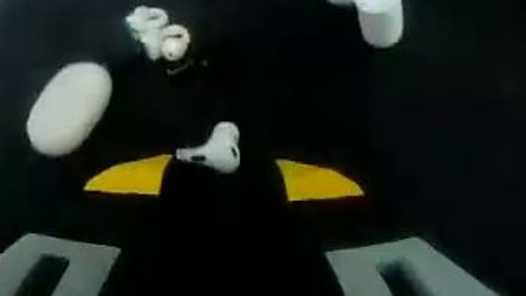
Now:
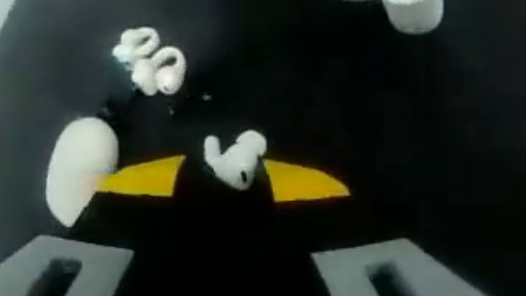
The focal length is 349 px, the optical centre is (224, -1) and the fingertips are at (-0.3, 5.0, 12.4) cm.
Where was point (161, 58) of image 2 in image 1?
[169, 32]
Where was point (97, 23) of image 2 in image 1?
out of view
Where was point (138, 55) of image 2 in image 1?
[148, 26]
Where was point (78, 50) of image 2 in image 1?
[86, 13]
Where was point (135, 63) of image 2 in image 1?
[144, 31]
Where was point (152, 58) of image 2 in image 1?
[160, 30]
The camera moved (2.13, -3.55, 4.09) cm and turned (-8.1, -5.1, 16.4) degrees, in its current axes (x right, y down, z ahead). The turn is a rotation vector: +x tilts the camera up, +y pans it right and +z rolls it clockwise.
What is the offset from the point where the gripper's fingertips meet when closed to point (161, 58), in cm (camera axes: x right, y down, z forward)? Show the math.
Same point in image 1: (169, 32)
Lens distortion: small
Corrected for the turn = (169, 32) rotated by (8.1, 5.1, -16.4) degrees = (205, -7)
Disparity in y = -7 - 58 = -65 px
Pixels from centre = -7 - (-1) = -6 px
Depth = (focal length * move down - pixels from centre * move ahead) / disparity = (349 * (-3.55) - (-6) * 4.09) / (-65) = (-1238.95 - (-24.54)) / (-65) = -1214.41 / (-65) = 18.7 cm
Right of the camera = (x - centre x) * depth / focal length = (161 - 224) * 18.7 / 349 = -3.4 cm
Down from the camera = (y - centre y) * depth / focal length = (58 - (-1)) * 18.7 / 349 = 3.2 cm
Offset = (right, down, depth) - fingertips = (-3.4, 3.2, 18.7) - (-0.3, 5.0, 12.4) = (-3.1, -1.8, 6.3) cm
Would the fingertips close on that exact spot? no
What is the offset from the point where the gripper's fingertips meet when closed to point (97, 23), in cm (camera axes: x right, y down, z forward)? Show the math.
Same point in image 1: out of view, so can't triangulate
Estimated depth: about 26.8 cm
Right of the camera: about -10.2 cm
Down from the camera: about 1.9 cm
Offset = (right, down, depth) - fingertips = (-10.2, 1.9, 26.8) - (-0.3, 5.0, 12.4) = (-9.9, -3.1, 14.4) cm
Would the fingertips close on that exact spot? no
